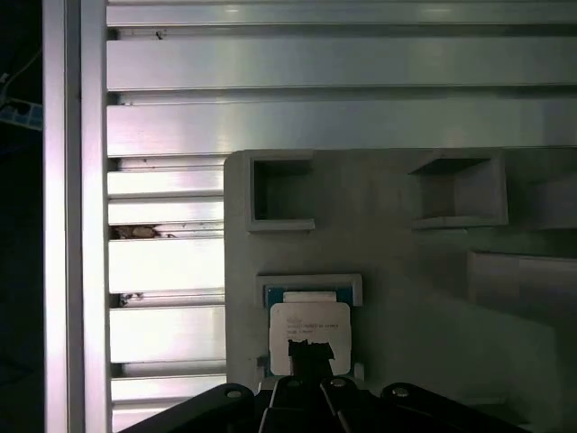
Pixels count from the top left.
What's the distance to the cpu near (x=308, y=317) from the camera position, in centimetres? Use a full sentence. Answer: The cpu near (x=308, y=317) appears at a camera distance of 18.9 cm.
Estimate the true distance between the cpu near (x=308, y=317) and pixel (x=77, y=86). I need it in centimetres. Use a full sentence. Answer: Taking depth into account, the cpu near (x=308, y=317) and pixel (x=77, y=86) are 19.2 cm apart.
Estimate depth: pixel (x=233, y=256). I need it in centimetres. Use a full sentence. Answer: The distance from the camera to pixel (x=233, y=256) comes out to 20.3 cm.
